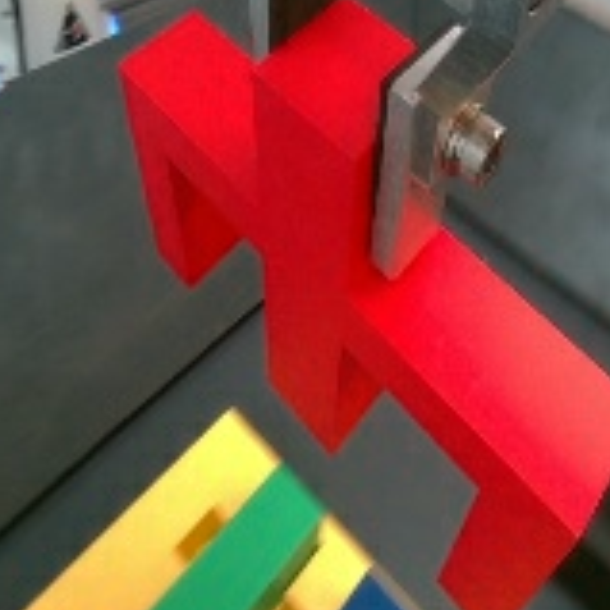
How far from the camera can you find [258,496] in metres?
0.357

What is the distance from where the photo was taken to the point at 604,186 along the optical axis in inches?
23.76

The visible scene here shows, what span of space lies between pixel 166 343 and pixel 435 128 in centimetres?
41.2

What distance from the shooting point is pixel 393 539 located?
442 millimetres

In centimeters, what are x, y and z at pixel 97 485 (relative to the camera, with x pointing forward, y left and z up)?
(44.4, 15.3, -10.0)

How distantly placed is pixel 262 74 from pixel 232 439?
30.4cm

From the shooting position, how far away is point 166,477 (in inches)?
15.34

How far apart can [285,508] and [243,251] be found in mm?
232

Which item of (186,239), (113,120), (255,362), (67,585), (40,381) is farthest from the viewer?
(255,362)

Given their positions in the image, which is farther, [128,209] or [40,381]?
[128,209]

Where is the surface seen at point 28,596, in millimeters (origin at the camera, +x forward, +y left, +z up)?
(394, 182, -144)

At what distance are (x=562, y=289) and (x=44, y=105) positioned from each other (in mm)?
497

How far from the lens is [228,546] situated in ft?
1.109

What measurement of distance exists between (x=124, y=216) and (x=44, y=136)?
73 millimetres

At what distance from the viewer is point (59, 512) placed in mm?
429

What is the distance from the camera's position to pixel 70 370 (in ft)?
1.457

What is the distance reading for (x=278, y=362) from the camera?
191 mm

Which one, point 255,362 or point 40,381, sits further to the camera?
point 255,362

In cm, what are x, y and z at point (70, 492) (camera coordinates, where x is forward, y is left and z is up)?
(43.8, 17.1, -10.3)

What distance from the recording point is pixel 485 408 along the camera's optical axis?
0.130 meters

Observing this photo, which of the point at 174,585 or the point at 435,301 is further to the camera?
the point at 174,585

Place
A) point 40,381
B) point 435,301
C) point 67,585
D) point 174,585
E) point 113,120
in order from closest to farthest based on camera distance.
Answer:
point 435,301, point 174,585, point 67,585, point 40,381, point 113,120

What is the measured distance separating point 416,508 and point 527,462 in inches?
13.66
